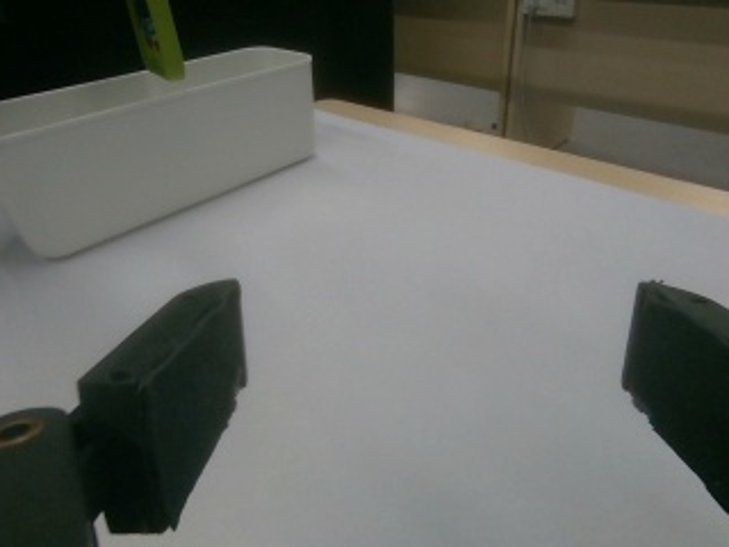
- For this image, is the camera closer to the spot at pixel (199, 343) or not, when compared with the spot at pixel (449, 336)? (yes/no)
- yes
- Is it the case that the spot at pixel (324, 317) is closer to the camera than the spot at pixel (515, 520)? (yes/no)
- no
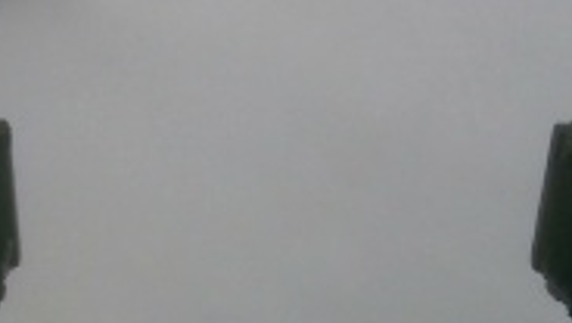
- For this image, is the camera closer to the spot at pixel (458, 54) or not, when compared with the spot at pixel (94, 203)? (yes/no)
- no
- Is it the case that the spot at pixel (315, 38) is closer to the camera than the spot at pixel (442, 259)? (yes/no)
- no
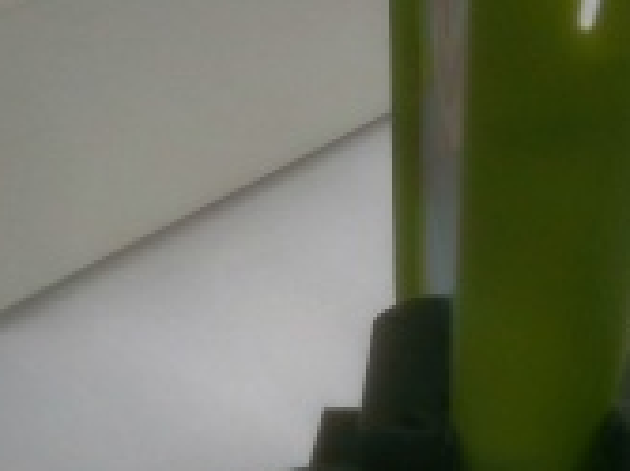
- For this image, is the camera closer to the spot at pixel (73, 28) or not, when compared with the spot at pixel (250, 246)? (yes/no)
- yes
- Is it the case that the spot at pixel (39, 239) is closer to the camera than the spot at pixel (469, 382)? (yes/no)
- no
